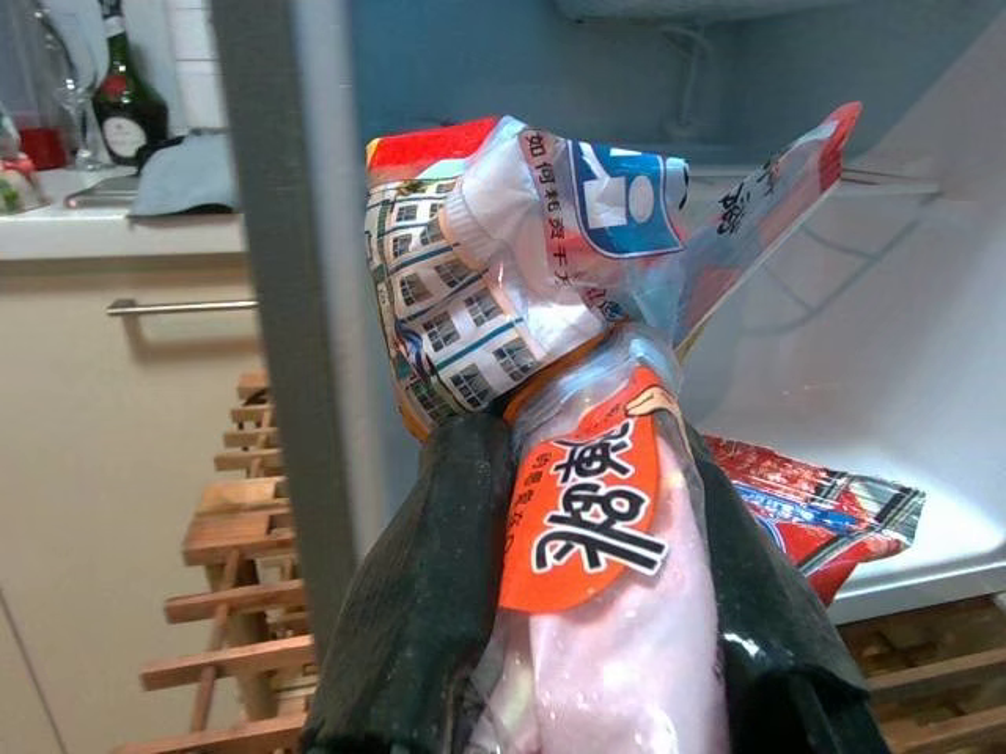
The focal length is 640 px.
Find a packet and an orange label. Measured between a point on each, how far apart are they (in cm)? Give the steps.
Packet: pixel (519, 239), depth ≈ 7.9 cm
Orange label: pixel (585, 501), depth ≈ 6.3 cm
Difference in the image plane ≈ 3.0 cm
Depth difference = 7.9 - 6.3 = 1.6 cm
Total distance = √(difference in the image plane² + depth difference²) = √(3.0² + 1.6²) = 3.4 cm
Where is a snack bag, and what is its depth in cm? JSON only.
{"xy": [605, 619], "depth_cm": 5.7}
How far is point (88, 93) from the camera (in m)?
0.912
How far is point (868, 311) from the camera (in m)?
0.437
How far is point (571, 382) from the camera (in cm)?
7.9
